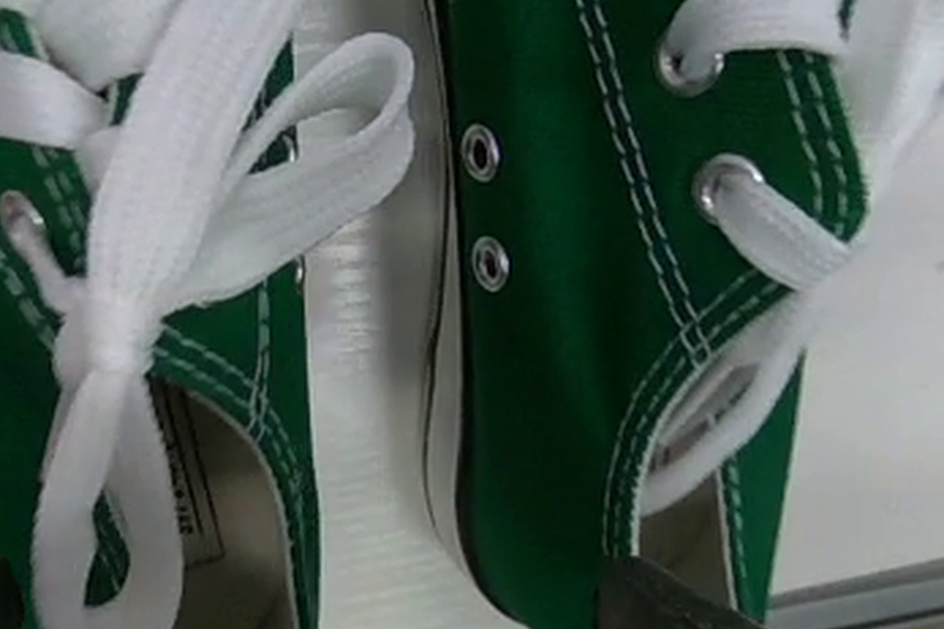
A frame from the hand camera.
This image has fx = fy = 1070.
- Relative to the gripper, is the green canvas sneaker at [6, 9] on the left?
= Yes
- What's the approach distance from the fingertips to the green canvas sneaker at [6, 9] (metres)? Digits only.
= 0.025
